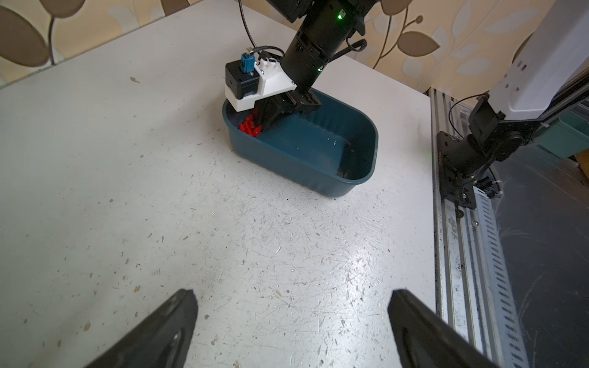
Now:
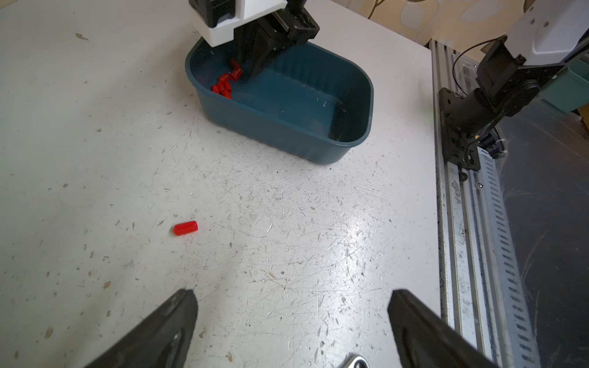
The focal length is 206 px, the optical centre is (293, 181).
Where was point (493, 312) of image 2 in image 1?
[489, 349]
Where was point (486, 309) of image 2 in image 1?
[482, 344]
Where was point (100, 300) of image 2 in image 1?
[130, 302]
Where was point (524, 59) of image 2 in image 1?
[504, 115]
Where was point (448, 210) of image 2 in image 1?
[444, 245]
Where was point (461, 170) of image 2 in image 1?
[458, 208]
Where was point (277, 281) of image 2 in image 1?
[282, 298]
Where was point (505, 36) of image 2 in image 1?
[488, 94]
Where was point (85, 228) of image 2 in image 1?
[124, 238]
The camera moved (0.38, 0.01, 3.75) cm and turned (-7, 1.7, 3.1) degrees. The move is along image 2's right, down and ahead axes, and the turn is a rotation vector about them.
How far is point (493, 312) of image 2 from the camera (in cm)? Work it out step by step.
Same point in image 1: (489, 349)
Lens distortion: small, but non-square pixels can throw off triangulation
Estimated depth ≈ 26.9 cm
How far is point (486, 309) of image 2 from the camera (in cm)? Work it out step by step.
Same point in image 1: (482, 344)
Lens distortion: small, but non-square pixels can throw off triangulation
Estimated depth ≈ 26.9 cm
